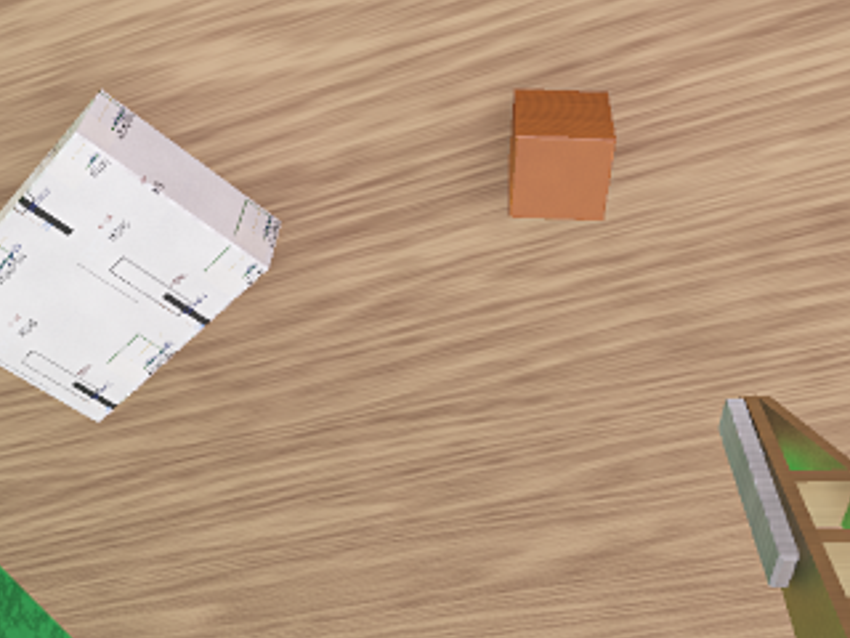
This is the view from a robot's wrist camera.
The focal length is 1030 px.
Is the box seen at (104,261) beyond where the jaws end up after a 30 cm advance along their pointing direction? No.
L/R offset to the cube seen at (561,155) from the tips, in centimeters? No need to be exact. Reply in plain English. The lateral shift required before the jaws line up with the cube seen at (561,155) is 5 cm right.
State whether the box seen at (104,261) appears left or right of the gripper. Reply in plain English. To reach the box seen at (104,261), the hand has to go left.
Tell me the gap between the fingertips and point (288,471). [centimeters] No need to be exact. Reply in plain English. Measured at the fingertips, my distance to point (288,471) is 26 cm.
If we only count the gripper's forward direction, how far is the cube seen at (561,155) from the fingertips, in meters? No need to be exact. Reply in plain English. Moving straight along its axis, the tool tip reaches the level of the cube seen at (561,155) after 0.13 m.
